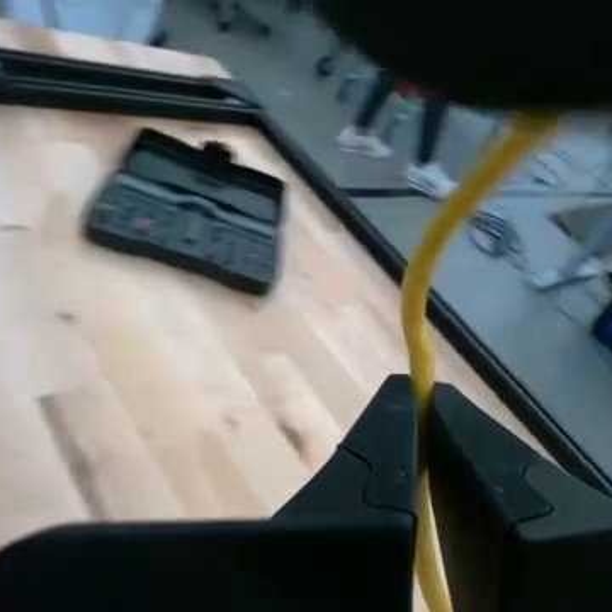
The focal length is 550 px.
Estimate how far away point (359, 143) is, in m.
2.860
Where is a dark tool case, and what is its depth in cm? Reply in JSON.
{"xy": [187, 209], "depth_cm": 48.1}
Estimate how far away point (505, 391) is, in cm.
52.2
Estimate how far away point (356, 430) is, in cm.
8.2
